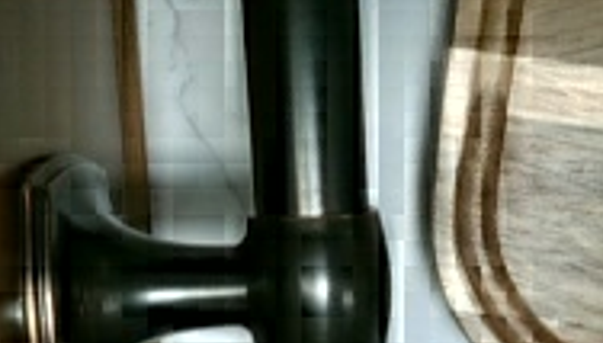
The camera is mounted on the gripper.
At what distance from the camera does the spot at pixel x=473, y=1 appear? 9.4 inches from the camera.
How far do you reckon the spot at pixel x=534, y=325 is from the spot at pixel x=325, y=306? Best guess: 3.5 inches.
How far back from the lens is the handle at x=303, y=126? Its depth is about 6.9 inches.
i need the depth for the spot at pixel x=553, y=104 Looks like 9.5 inches.
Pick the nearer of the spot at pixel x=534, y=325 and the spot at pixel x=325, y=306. The spot at pixel x=325, y=306 is closest.
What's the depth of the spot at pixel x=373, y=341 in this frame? Roughly 7.1 inches from the viewpoint.
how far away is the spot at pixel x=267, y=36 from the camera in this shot Maybe 7.0 inches.
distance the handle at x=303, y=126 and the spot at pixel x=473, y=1 Around 3.2 inches.
